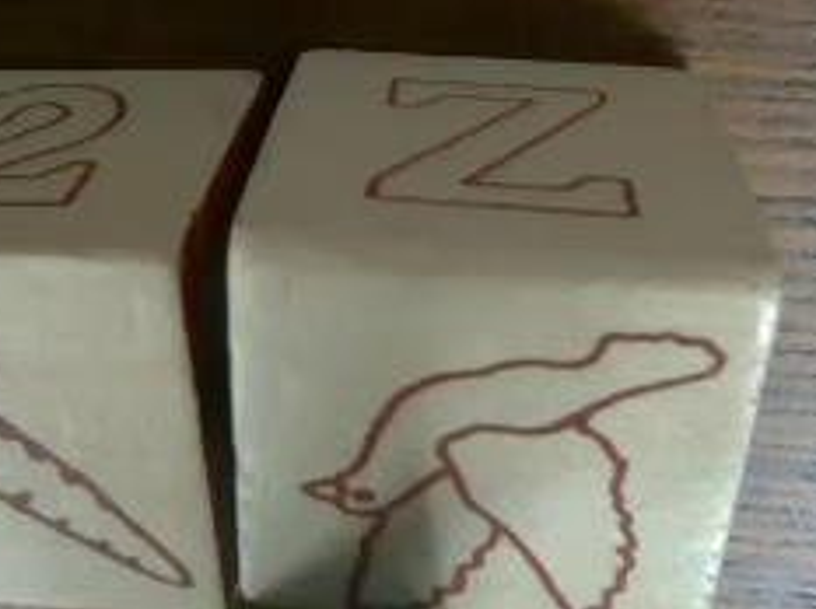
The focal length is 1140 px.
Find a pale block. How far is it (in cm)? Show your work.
Position in the image: (502, 264)
Opposite edges: (233, 328), (761, 363)
Size in the image = sqrt((761 - 233)**2 + (363 - 328)**2) = 529 px
Actual size ~ 3.0 cm
Depth = focal length * actual size / size in the image = 1140 * 3.0 / 529 = 6.5 cm
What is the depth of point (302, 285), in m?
0.064
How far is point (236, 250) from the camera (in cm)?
6.5
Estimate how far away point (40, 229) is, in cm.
6.8
